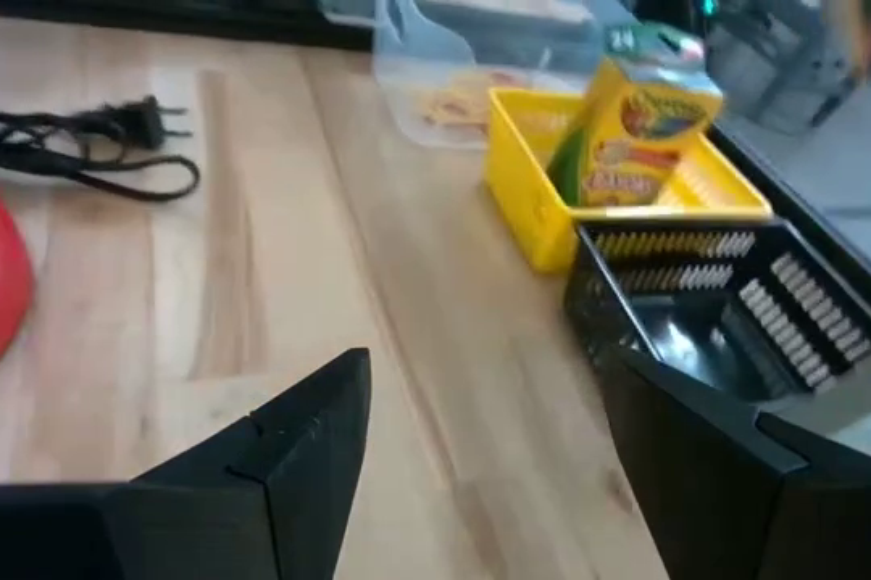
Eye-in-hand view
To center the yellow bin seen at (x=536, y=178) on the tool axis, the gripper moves 3.4 centimetres right and 1.2 centimetres up.
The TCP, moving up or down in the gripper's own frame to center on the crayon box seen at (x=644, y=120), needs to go 4.0 centimetres up.
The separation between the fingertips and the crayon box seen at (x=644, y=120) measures 23.4 centimetres.
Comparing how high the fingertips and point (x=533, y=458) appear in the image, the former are higher.
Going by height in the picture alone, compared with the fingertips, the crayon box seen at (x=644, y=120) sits higher.
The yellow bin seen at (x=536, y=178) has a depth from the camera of 27.4 centimetres.
